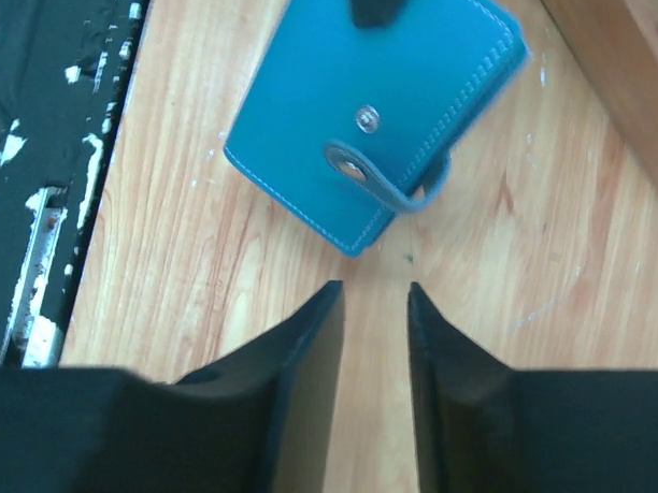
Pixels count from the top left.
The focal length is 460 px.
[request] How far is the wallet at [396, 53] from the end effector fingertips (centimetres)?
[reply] The distance separating the wallet from the fingertips is 7.7 cm.
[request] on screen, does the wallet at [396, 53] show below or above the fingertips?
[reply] The wallet at [396, 53] appears above the fingertips in the picture.
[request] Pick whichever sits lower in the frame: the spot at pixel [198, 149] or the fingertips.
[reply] The fingertips are lower in the frame.
